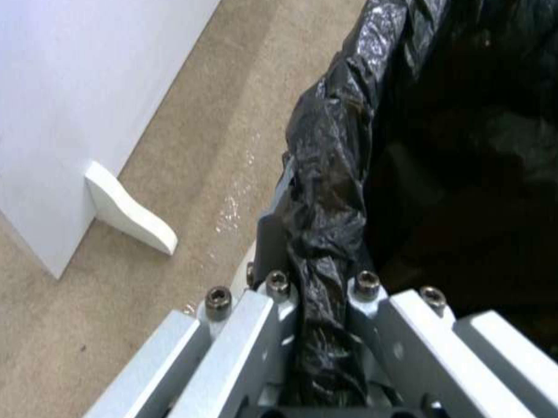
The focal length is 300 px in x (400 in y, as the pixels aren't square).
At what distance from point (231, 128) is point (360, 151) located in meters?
0.582

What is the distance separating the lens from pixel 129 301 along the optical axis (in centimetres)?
48.5

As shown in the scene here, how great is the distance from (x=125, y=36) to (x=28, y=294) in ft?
1.085

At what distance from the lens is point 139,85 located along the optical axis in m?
0.518

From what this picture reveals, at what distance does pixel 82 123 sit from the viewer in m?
0.395

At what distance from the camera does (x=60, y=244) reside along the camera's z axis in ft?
1.409

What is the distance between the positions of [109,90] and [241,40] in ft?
1.399

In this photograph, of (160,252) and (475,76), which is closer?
(475,76)

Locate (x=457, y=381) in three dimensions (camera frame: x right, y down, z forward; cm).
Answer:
(3.8, 2.7, 6.3)

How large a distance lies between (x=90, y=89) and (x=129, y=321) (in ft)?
0.878

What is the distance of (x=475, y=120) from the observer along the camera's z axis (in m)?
0.188

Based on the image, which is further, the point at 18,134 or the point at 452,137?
the point at 18,134

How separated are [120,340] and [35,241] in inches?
6.40

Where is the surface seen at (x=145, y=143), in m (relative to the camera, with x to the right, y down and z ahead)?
(-0.267, -0.098, 0.596)

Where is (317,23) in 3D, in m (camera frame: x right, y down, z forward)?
(0.116, -0.423, 0.907)

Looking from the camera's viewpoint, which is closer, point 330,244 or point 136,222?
point 330,244

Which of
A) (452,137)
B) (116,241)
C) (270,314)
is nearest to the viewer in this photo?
(270,314)

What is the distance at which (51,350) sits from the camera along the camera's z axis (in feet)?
1.420

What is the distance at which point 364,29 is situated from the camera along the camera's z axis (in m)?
0.130

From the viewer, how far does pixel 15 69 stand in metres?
0.277

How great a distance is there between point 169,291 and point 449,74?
1.544 ft

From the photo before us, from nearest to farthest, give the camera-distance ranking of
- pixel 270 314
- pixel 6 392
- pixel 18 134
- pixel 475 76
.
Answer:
pixel 270 314, pixel 475 76, pixel 18 134, pixel 6 392

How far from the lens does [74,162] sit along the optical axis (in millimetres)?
405
